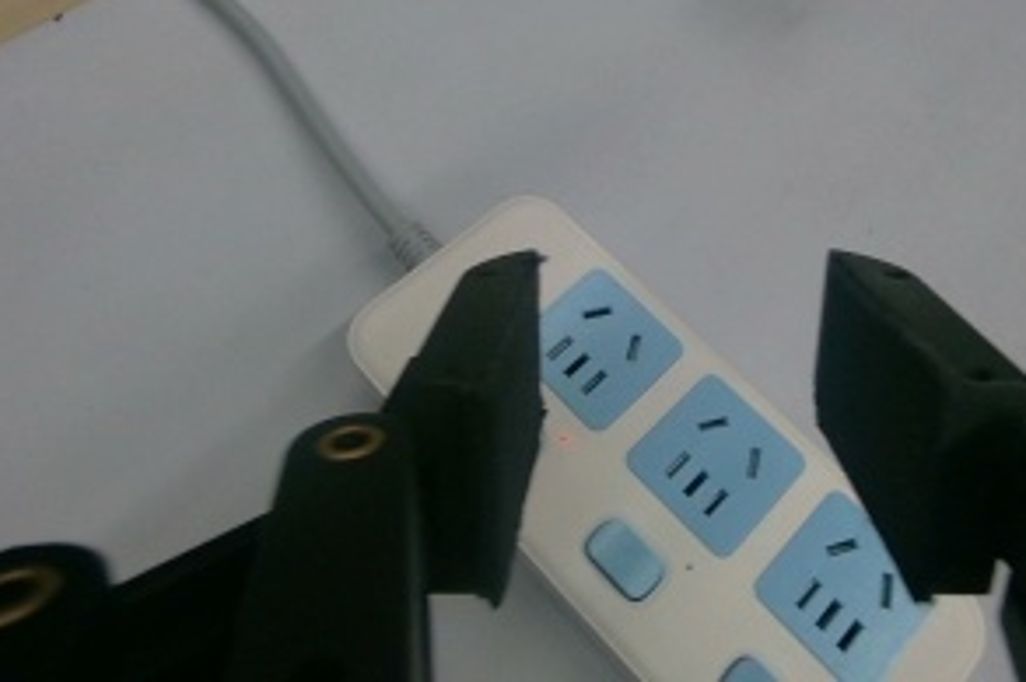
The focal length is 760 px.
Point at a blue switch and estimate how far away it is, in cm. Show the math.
Location: (621, 550)
Edges: (596, 530), (653, 587)
Size in pixels = sqrt((653 - 596)^2 + (587 - 530)^2) = 81 px
Actual size ≈ 1.8 cm
Distance from the camera = focal length * actual size / size in pixels = 760 * 1.8 / 81 = 16.9 cm
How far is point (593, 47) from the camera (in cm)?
28.4
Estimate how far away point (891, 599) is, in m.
0.178
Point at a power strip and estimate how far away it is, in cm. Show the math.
Location: (698, 533)
Edges: (565, 592), (759, 399)
Size in pixels = sqrt((759 - 565)^2 + (592 - 399)^2) = 274 px
Actual size ≈ 6.7 cm
Distance from the camera = focal length * actual size / size in pixels = 760 * 6.7 / 274 = 18.6 cm
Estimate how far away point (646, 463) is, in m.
0.187
